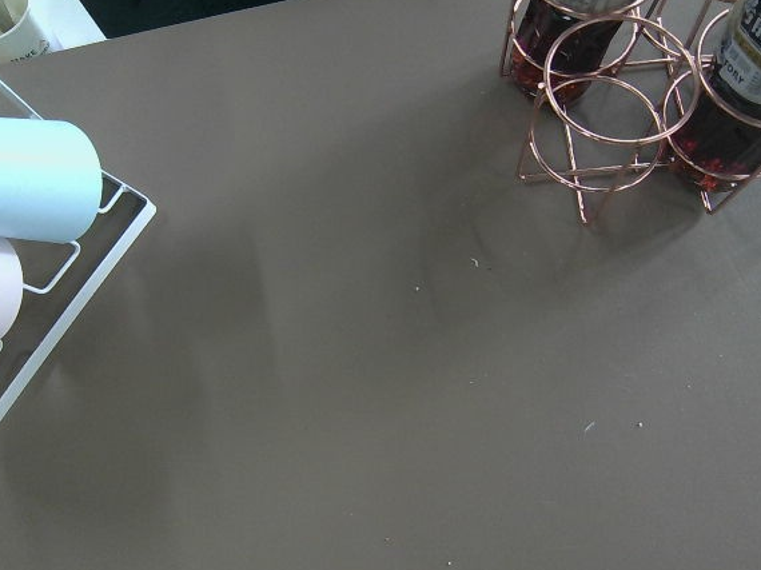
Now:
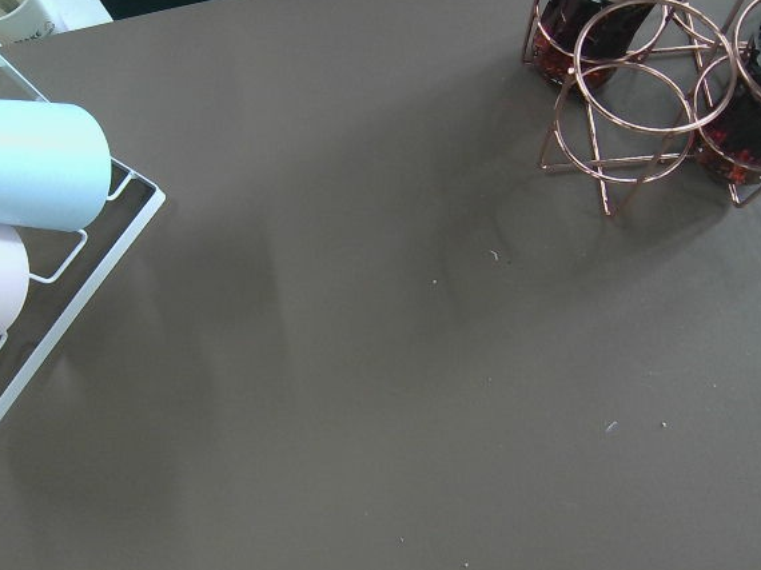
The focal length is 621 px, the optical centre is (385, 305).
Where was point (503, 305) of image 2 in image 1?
[484, 310]
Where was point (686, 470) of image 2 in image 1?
[662, 468]
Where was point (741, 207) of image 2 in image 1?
[713, 214]
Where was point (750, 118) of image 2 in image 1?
[717, 128]
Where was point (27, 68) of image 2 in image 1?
[20, 87]
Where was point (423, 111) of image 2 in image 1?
[406, 124]
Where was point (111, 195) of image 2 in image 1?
[103, 208]
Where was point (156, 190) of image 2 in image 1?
[147, 202]
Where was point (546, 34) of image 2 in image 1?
[521, 49]
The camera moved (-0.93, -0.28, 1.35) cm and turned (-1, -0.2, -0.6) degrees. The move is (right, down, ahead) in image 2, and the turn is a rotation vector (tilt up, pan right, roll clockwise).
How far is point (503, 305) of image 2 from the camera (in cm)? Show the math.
Same point in image 1: (484, 310)
Lens distortion: small
Without the rotation = (484, 310) rotated by (1, 0.2, 0.6) degrees = (486, 300)
Parallax in x = 486 − 503 = -17 px
Pixels from centre = 486 − 385 = 101 px
Depth = (focal length × move right − pixels from centre × move ahead) / parallax = (621 × (-0.93) − 101 × 1.35) / (-17) = (-577.53 − 136.35) / (-17) = -713.88 / (-17) = 42.0 cm
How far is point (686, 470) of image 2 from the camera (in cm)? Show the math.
Same point in image 1: (662, 468)
Lens distortion: small
Without the rotation = (662, 468) rotated by (1, 0.2, 0.6) degrees = (662, 460)
Parallax in x = 662 − 686 = -24 px
Pixels from centre = 662 − 385 = 277 px
Depth = (focal length × move right − pixels from centre × move ahead) / parallax = (621 × (-0.93) − 277 × 1.35) / (-24) = (-577.53 − 373.95) / (-24) = -951.48 / (-24) = 39.6 cm
